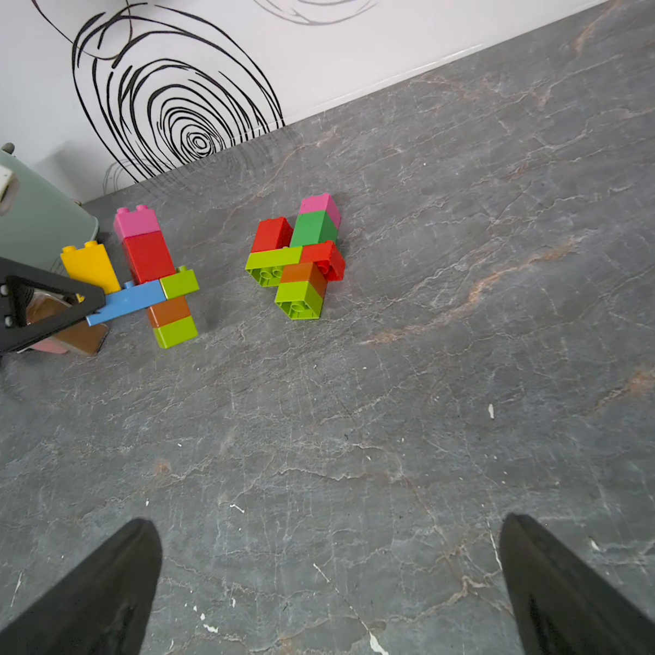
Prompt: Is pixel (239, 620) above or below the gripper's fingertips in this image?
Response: below

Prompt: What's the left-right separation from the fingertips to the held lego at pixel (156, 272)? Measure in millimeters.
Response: left by 158 millimeters

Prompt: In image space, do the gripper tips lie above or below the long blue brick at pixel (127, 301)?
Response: below

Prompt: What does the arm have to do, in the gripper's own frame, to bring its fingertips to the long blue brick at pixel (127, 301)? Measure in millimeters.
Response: left by 177 millimeters; down by 35 millimeters; forward by 228 millimeters

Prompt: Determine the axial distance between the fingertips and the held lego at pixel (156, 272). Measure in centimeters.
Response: 25.0 centimeters

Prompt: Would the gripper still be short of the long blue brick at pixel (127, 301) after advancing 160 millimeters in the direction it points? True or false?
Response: true

